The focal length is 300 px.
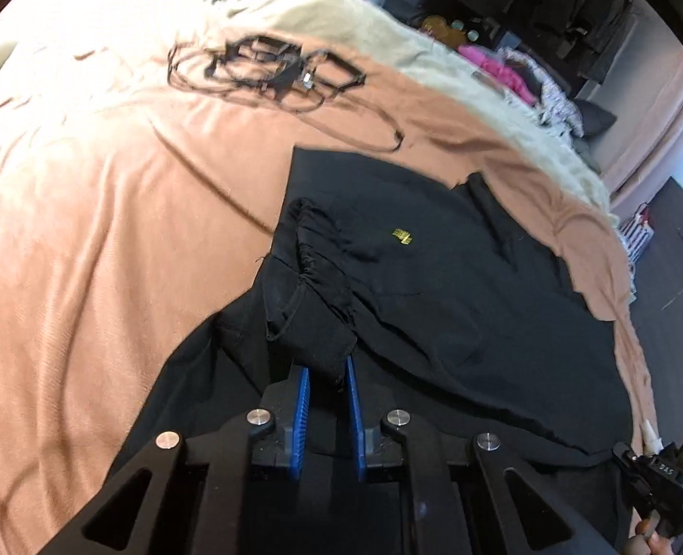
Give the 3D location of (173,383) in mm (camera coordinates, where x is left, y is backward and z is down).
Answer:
(69, -103, 44)

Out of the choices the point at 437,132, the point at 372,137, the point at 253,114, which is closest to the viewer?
the point at 253,114

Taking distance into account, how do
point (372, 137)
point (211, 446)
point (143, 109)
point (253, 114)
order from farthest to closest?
point (372, 137)
point (253, 114)
point (143, 109)
point (211, 446)

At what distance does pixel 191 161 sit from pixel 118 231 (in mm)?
90

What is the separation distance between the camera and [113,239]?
141 mm

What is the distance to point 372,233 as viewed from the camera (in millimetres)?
202

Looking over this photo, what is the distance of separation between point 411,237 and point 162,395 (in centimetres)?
19.3

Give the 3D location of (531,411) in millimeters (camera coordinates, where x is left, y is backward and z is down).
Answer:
(-138, -165, 94)

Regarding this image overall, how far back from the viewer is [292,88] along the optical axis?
361 millimetres

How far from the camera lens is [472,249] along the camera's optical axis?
0.26 meters

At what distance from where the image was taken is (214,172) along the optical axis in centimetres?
20.7

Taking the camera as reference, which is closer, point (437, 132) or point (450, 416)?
point (450, 416)

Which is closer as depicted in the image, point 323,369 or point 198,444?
point 198,444

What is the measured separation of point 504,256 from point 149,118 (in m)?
0.40

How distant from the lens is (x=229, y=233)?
18.2 centimetres

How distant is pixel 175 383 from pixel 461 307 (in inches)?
6.97

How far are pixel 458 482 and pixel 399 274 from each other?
0.452 feet

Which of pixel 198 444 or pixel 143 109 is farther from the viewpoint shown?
pixel 143 109

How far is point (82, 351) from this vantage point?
99mm

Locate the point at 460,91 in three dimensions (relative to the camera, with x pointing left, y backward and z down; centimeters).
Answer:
(-31.2, -60.4, -47.5)

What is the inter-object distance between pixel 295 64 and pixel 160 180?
12.44 inches

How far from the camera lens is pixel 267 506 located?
0.301ft

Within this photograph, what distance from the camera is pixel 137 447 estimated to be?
0.08m
